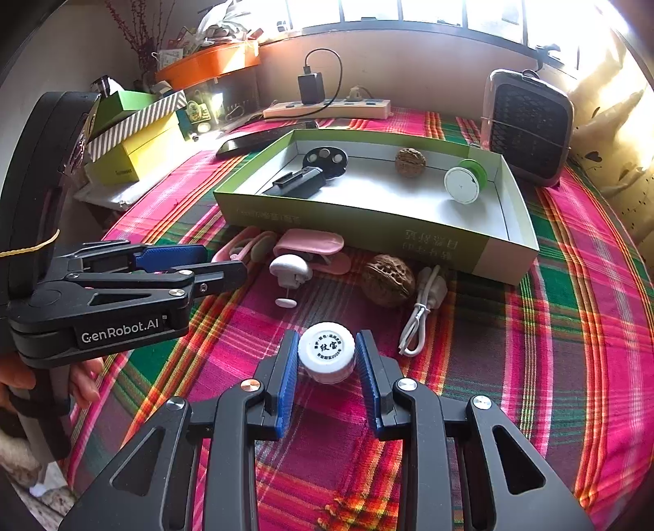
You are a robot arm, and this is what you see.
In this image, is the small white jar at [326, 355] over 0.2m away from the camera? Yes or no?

no

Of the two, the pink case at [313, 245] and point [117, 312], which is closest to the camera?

point [117, 312]

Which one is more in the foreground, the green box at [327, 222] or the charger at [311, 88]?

green box

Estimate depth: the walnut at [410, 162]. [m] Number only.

0.213

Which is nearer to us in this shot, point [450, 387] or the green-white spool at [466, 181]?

point [450, 387]

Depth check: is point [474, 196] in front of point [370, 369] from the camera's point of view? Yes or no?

no

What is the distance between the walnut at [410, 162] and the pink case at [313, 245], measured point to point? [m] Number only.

0.140

